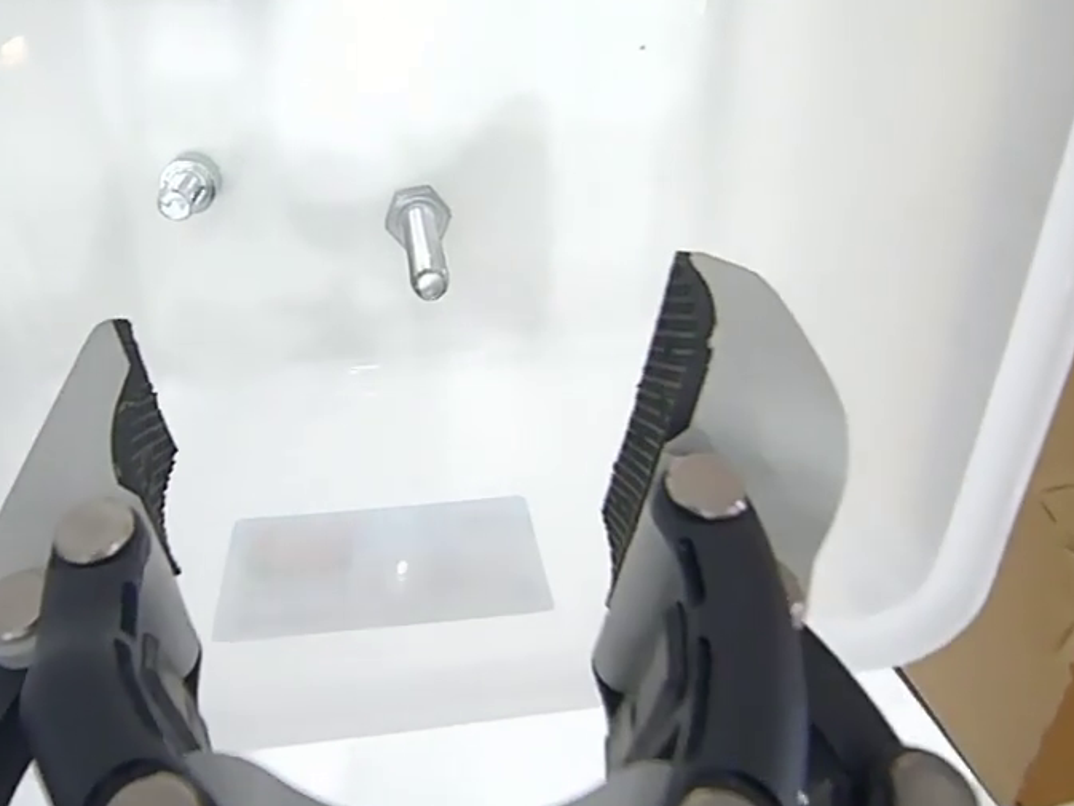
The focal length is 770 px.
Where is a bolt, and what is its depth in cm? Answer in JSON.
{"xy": [423, 241], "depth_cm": 17.4}
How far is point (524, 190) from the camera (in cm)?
18.6
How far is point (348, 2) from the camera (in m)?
0.161
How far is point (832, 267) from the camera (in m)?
0.205
